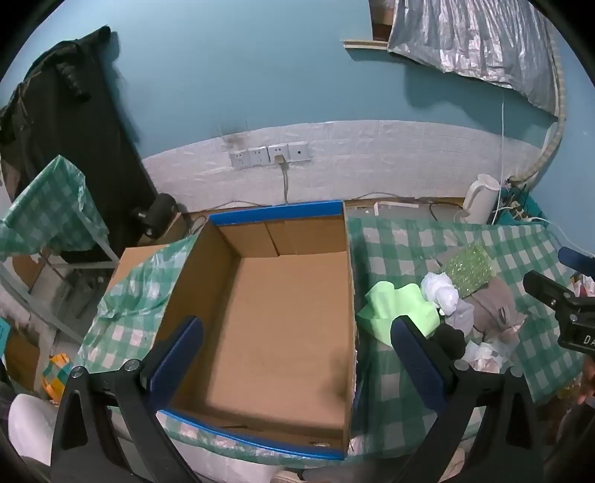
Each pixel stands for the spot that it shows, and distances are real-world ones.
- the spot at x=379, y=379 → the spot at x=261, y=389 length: 0.158 meters
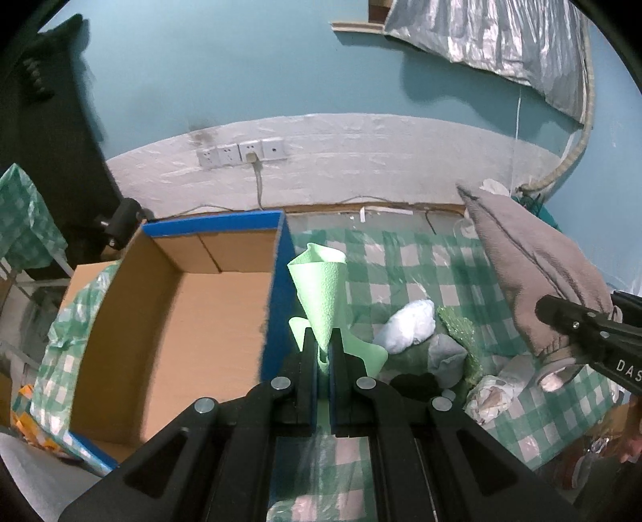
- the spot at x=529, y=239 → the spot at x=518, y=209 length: 0.040 meters
